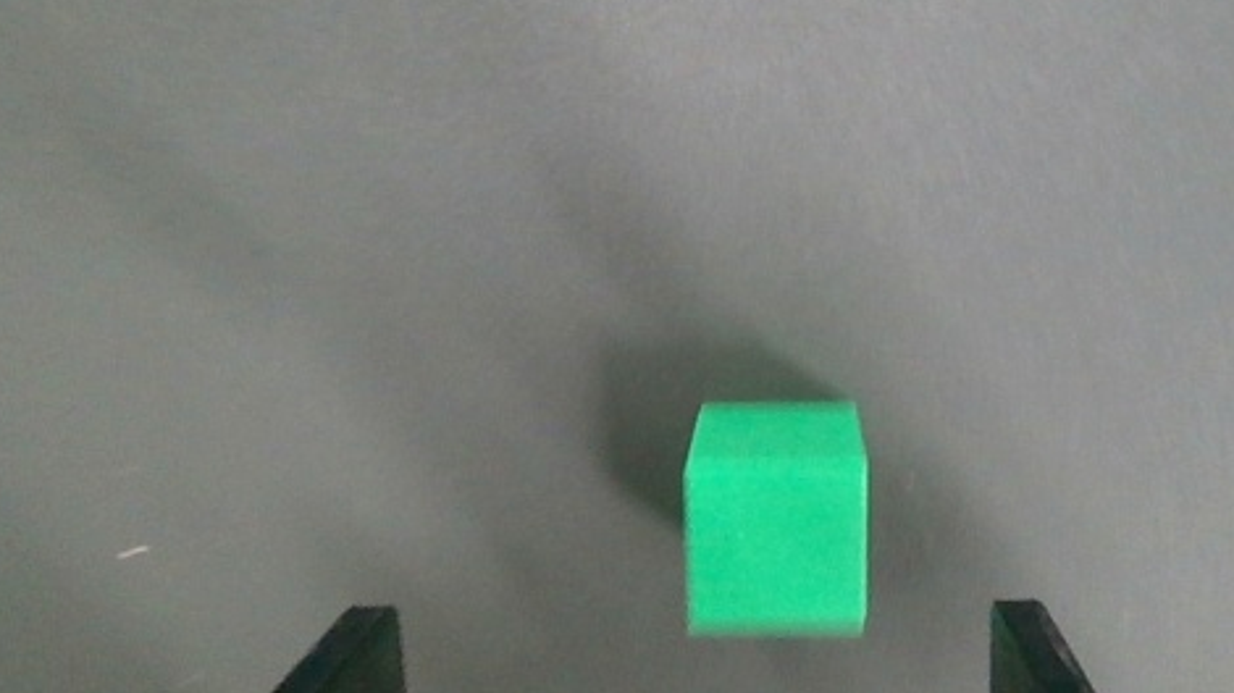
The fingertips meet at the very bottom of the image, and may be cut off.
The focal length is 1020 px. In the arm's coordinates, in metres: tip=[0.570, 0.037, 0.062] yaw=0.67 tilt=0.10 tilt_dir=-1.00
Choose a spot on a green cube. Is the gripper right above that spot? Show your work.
Green cube: pixel (775, 471)
Going straight down, the gripper lands at: (710, 593)
Error right in the image ~ 0.012 m
Error up in the image ~ 0.023 m
Image right, in the arm's axes = (cos(yaw), sin(yaw)) = (cos(0.67), sin(0.67)) = (0.784, 0.621)
Image up, in the arm's axes = (-sin(yaw), cos(yaw)) = (-0.621, 0.784)
Move = error right * image right + error up * image up = 0.012 * (0.784, 0.621) + 0.023 * (-0.621, 0.784) = (-0.005, 0.025) m
New position = tip + move = (0.570, 0.037) + (-0.005, 0.025) = (0.565, 0.062) m
Distance to move = sqrt((-0.005)**2 + 0.025**2) = 0.025 m
Lined up (within 0.02 m)? 0.025 >= 0.02, so no
